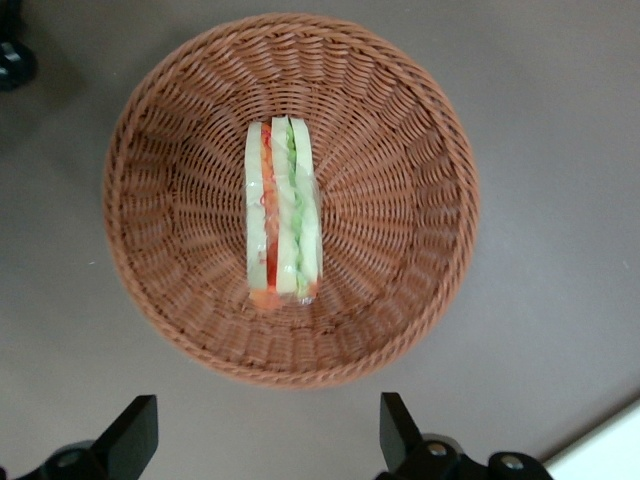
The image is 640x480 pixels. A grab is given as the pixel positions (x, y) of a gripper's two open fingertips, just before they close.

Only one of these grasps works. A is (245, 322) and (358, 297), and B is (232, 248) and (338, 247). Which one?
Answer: B

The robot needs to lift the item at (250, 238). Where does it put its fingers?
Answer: [[233, 211], [332, 195]]

